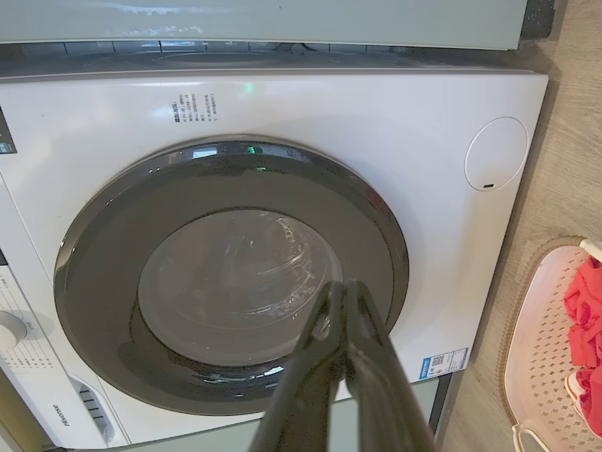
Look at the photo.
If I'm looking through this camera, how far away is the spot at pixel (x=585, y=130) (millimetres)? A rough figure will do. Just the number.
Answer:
468
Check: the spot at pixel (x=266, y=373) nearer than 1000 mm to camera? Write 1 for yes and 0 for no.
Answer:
1
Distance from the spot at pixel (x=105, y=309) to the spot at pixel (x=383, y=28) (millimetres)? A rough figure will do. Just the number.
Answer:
502
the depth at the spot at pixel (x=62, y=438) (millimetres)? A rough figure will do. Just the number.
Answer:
645
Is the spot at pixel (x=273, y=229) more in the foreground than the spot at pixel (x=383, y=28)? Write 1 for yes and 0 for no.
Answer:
0
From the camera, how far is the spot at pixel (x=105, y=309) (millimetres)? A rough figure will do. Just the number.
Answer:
511
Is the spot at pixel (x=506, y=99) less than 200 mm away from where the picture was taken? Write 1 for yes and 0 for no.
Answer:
0
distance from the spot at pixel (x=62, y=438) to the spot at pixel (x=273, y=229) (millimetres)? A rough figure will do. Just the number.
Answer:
512
